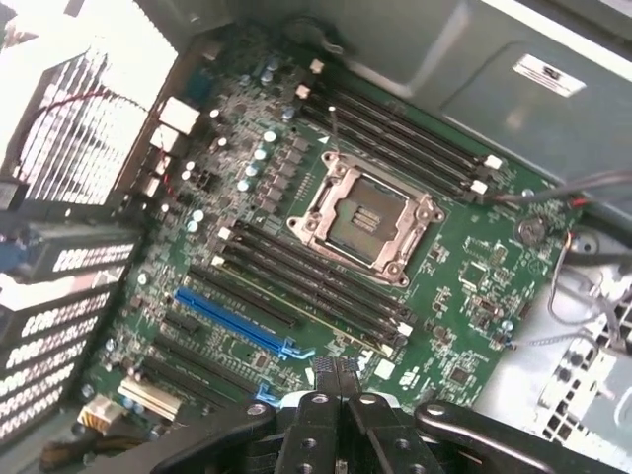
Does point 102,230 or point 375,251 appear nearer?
point 102,230

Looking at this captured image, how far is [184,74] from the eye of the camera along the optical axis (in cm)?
27.0

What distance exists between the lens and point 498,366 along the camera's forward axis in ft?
1.032

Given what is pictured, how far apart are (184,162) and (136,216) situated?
55 mm

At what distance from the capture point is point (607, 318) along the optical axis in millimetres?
296

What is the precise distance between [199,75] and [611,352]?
0.327m

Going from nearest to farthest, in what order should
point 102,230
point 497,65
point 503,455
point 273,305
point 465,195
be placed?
point 503,455 → point 497,65 → point 102,230 → point 465,195 → point 273,305

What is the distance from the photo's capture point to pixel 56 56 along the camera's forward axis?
0.496ft

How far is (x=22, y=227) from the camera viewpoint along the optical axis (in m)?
0.189

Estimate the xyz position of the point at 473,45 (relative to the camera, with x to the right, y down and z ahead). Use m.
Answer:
(0.079, -0.098, 0.193)

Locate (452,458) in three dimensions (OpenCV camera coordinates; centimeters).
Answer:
(3.3, 5.2, 9.2)

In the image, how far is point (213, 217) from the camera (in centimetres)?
29.7

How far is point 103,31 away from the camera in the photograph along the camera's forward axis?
0.597ft

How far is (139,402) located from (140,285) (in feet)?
0.287

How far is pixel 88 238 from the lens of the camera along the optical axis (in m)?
0.226

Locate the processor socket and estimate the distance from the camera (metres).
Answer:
(359, 222), 0.294 metres

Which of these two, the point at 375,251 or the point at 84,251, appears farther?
the point at 375,251

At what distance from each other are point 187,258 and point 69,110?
0.138 m
